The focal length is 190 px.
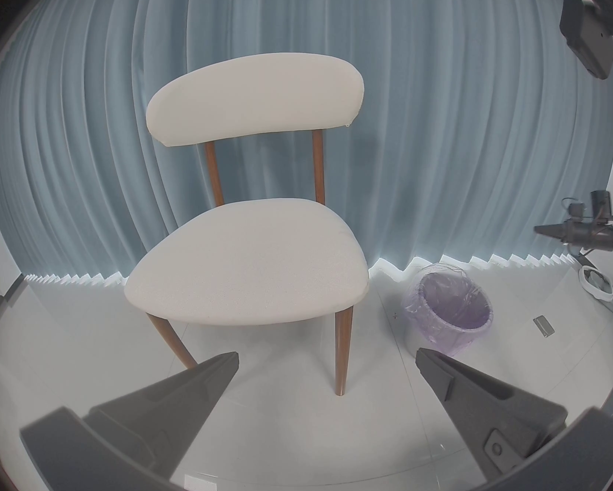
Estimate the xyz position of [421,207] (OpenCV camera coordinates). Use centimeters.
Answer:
(48.9, -16.9, 73.4)

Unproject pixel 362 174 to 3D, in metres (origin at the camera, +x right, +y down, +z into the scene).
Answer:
(0.213, -0.280, 0.706)

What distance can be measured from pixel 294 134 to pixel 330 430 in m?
0.950

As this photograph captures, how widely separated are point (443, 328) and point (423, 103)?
2.479 ft

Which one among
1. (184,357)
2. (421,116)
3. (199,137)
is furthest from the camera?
(421,116)

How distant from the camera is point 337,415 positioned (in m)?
0.447

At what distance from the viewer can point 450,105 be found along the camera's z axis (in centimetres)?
50.3

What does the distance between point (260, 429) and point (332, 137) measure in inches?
38.79

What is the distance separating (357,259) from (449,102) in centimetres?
72.8

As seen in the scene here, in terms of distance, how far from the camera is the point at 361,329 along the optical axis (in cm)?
66.1

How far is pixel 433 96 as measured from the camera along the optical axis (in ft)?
1.615

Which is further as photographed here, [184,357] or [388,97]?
[388,97]

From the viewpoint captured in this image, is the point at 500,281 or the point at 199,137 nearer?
the point at 199,137

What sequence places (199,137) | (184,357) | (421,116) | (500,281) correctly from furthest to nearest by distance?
(500,281), (421,116), (199,137), (184,357)

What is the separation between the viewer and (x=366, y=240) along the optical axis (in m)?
0.861

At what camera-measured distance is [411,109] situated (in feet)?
1.818

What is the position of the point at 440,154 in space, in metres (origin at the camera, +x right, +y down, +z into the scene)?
(0.515, -0.368, 0.614)

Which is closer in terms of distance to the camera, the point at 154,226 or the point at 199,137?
the point at 199,137

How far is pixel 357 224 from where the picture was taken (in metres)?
0.841

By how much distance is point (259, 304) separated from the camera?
236mm

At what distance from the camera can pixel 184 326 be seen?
2.498 ft

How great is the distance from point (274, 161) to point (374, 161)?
1.192 ft

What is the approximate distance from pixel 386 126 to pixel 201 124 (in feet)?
1.888
